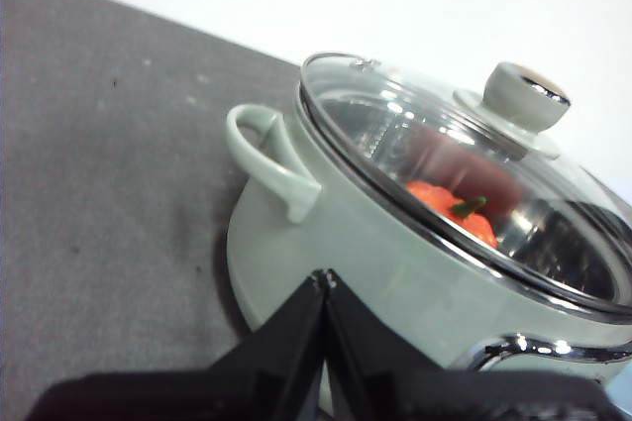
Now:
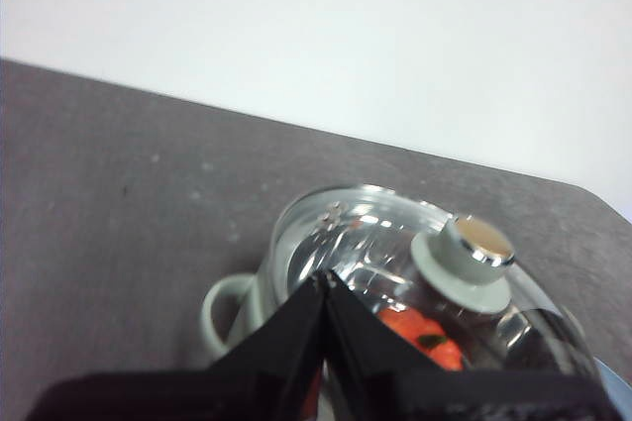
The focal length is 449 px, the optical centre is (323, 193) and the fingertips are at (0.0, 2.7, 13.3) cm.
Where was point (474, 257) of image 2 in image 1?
[535, 89]
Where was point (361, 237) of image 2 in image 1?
[383, 123]
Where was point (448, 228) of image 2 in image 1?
[502, 67]
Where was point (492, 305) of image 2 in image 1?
[542, 147]
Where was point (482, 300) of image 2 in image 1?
[533, 141]
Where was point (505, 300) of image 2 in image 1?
[554, 149]
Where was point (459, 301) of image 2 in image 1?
[512, 138]
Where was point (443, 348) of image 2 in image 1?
[474, 218]
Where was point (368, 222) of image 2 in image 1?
[393, 108]
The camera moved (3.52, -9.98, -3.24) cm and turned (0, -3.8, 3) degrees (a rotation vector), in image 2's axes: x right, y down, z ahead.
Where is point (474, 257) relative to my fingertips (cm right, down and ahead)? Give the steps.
In image 1: (535, 89)
Lens distortion: small
Without the rotation = (535, 89) rotated by (0, 3.8, -3) degrees = (567, 73)
Disparity in y = 73 - 257 = -184 px
Pixels from centre = 73 - 193 = -120 px
Depth = (focal length * move down - pixels from centre * move ahead) / disparity = (449 * (-9.98) - (-120) * (-3.24)) / (-184) = (-4481.02 - 388.8) / (-184) = -4869.82 / (-184) = 26.5 cm
Right of the camera = (x - centre x) * depth / focal length = (474 - 323) * 26.5 / 449 = 8.9 cm
Down from the camera = (y - centre y) * depth / focal length = (257 - 193) * 26.5 / 449 = 3.8 cm
Offset = (right, down, depth) - fingertips = (8.9, 3.8, 26.5) - (0.0, 2.7, 13.3) = (8.9, 1.1, 13.2) cm
Between the fingers? no
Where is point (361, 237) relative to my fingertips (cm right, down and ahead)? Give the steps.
In image 1: (383, 123)
Lens distortion: small
Without the rotation = (383, 123) rotated by (0, 3.8, -3) degrees = (410, 118)
Disparity in y = 118 - 237 = -119 px
Pixels from centre = 118 - 193 = -75 px
Depth = (focal length * move down - pixels from centre * move ahead) / disparity = (449 * (-9.98) - (-75) * (-3.24)) / (-119) = (-4481.02 - 243) / (-119) = -4724.02 / (-119) = 39.7 cm
Right of the camera = (x - centre x) * depth / focal length = (361 - 323) * 39.7 / 449 = 3.4 cm
Down from the camera = (y - centre y) * depth / focal length = (237 - 193) * 39.7 / 449 = 3.9 cm
Offset = (right, down, depth) - fingertips = (3.4, 3.9, 39.7) - (0.0, 2.7, 13.3) = (3.4, 1.2, 26.4) cm
Between the fingers? no
